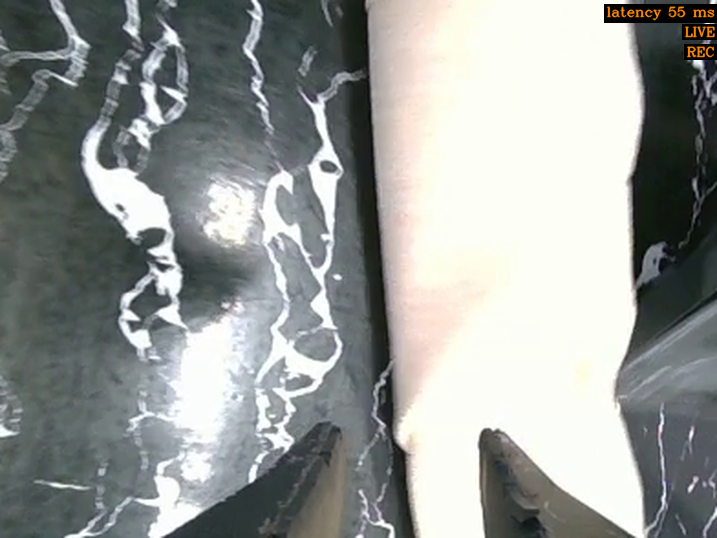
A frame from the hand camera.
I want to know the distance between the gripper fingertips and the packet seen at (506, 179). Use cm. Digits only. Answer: 11
